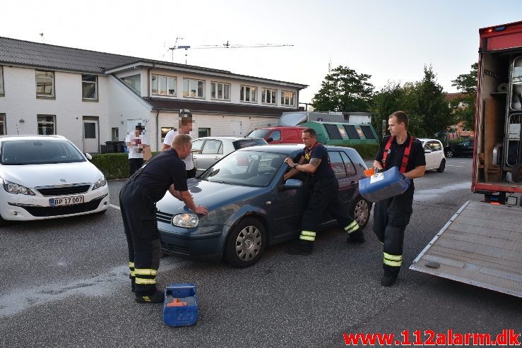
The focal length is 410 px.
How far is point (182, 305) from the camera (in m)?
3.55
